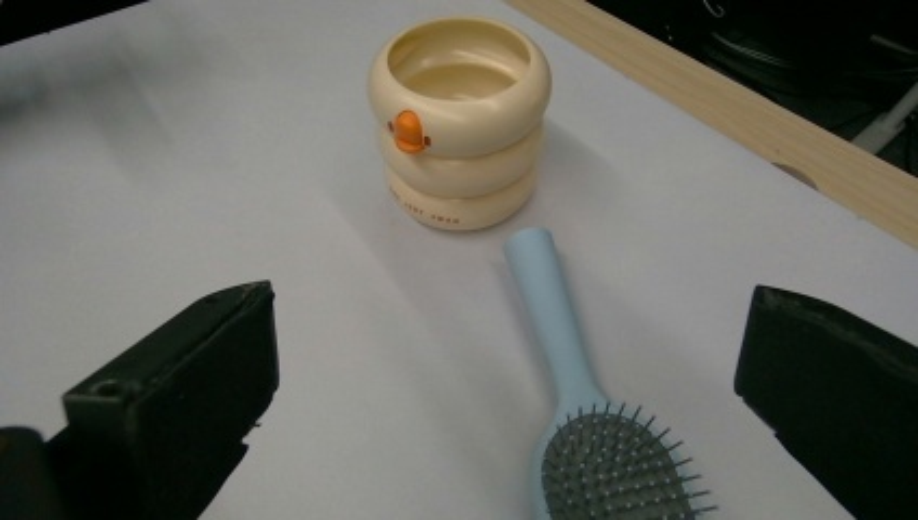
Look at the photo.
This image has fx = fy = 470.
Question: the handle how wide
In inches, please. Round it. Say it as you would aloud.
Answer: one inch

Question: What size is the handle along its longest edge, in inches? Round it. Say it as you would aloud.
Answer: four inches

Question: From where this photo was taken, how far away is the hairbrush, in inches? Round it. Say it as you would aloud.
Answer: eight inches

